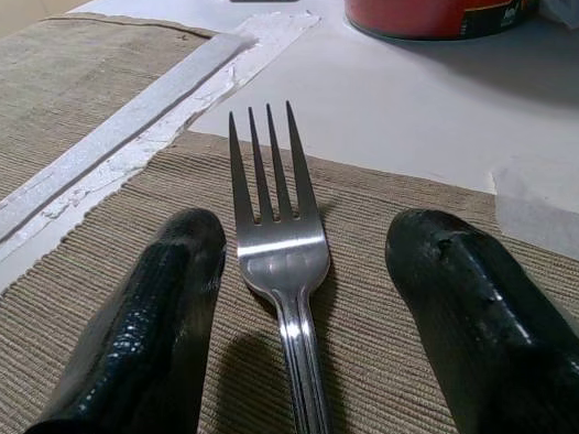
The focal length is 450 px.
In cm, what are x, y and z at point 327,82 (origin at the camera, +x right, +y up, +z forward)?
(1.8, 6.5, 21.0)

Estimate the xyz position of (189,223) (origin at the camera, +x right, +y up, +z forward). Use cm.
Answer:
(-2.2, -0.1, 9.8)

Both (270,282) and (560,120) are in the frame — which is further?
(560,120)

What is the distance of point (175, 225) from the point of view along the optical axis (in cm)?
9.6

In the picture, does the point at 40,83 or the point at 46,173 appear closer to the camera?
the point at 46,173

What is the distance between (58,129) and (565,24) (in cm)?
25.2

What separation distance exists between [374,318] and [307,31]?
0.659 feet

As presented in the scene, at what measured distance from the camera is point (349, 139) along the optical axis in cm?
17.2

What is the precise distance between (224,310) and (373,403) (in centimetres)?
4.4

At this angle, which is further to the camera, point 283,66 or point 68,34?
point 68,34

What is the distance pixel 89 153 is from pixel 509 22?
213 millimetres

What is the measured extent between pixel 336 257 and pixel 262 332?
0.031m

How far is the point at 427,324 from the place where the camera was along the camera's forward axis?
3.55 inches

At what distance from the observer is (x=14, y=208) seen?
161 mm

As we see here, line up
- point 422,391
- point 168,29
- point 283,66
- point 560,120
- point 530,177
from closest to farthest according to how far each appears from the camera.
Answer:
point 422,391
point 530,177
point 560,120
point 283,66
point 168,29

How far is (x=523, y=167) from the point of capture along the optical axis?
0.149 meters

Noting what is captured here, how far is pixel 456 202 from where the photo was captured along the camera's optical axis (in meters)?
0.140

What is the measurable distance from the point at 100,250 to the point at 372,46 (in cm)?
17.5

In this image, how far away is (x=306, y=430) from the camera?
91 millimetres

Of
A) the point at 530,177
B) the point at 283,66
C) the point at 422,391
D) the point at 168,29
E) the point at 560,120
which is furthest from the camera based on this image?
the point at 168,29

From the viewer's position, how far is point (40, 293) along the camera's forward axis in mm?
128

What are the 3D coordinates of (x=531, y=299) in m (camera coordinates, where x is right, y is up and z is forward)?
(0.036, -0.012, 0.067)

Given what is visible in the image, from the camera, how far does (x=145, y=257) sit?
0.078m
